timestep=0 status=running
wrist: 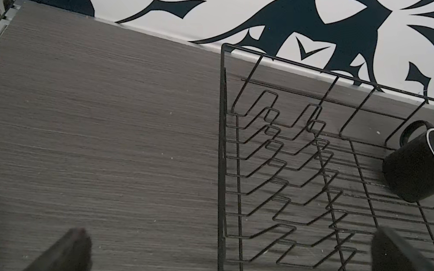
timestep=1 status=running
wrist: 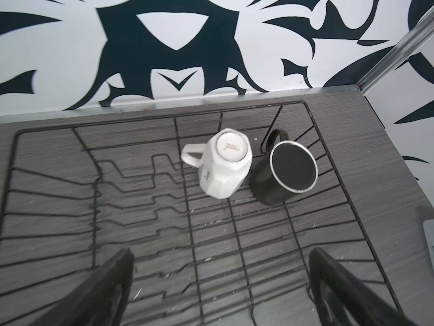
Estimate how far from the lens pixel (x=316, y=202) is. approx. 395 mm
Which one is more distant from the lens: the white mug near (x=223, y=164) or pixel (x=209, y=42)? pixel (x=209, y=42)
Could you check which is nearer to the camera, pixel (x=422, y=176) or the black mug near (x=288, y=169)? the black mug near (x=288, y=169)
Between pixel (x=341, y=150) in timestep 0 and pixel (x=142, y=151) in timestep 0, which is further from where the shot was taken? pixel (x=341, y=150) in timestep 0
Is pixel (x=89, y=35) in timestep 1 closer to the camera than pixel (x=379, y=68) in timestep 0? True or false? true
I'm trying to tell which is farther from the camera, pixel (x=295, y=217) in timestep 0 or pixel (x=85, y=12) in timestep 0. pixel (x=85, y=12) in timestep 0
